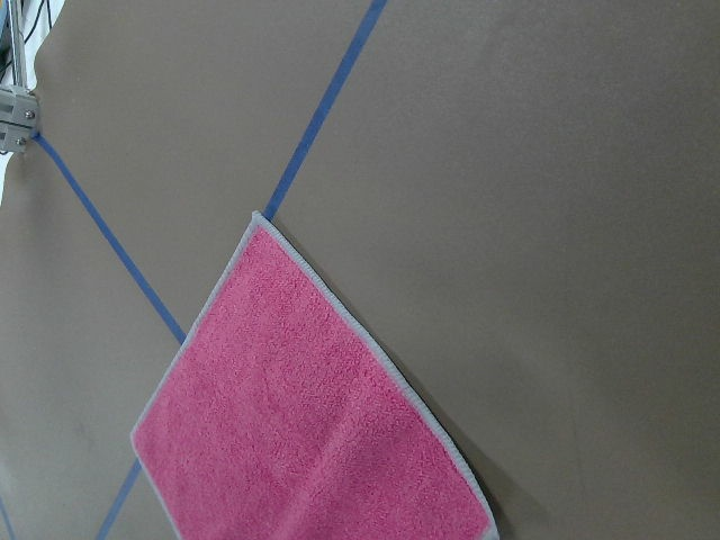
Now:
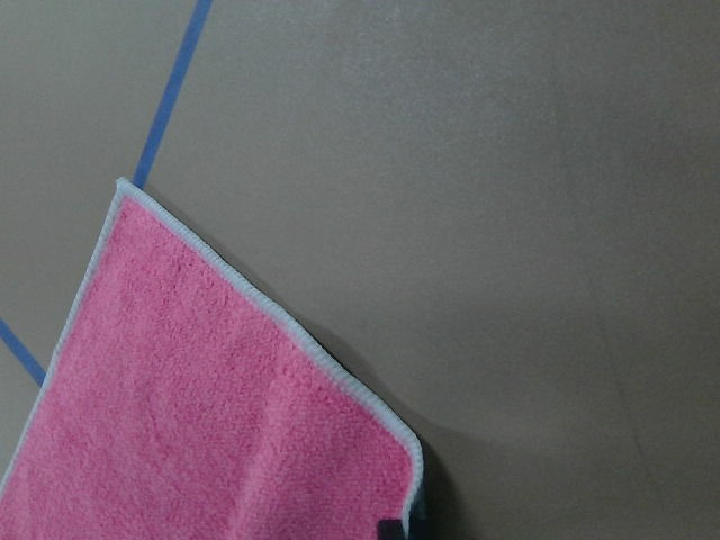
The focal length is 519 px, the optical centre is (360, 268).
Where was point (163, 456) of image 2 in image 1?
[272, 411]
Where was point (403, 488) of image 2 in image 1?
[434, 464]
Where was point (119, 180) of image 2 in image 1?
[254, 213]
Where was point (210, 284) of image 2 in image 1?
[317, 303]
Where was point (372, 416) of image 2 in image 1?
[420, 416]
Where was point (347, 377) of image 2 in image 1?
[407, 387]
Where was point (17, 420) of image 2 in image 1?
[160, 363]
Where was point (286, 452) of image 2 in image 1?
[361, 427]
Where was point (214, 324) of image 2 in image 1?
[317, 331]
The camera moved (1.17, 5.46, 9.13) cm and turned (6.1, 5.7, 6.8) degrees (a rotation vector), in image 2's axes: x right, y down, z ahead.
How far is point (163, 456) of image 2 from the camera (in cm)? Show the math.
Match in image 1: (272, 411)
Lens distortion: small
Corrected for the turn = (272, 411) rotated by (-6.1, -5.7, -6.8) degrees = (236, 489)
Disparity in x = 236 - 163 = 73 px
Pixels from centre = 236 - 360 = -124 px
Depth = (focal length * move right - pixels from centre * move ahead) / disparity = (519 * 1.17 - (-124) * 9.13) / 73 = (607.23 - (-1132.12)) / 73 = 1739.35 / 73 = 23.8 cm
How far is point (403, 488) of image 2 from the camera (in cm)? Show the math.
Match in image 1: (434, 464)
Lens distortion: small
Corrected for the turn = (434, 464) rotated by (-6.1, -5.7, -6.8) degrees = (411, 520)
Disparity in y = 520 - 488 = 32 px
Pixels from centre = 520 - 268 = 252 px
Depth = (focal length * move down - pixels from centre * move ahead) / disparity = (519 * 5.46 - 252 * 9.13) / 32 = (2833.74 - 2300.76) / 32 = 532.98 / 32 = 16.7 cm
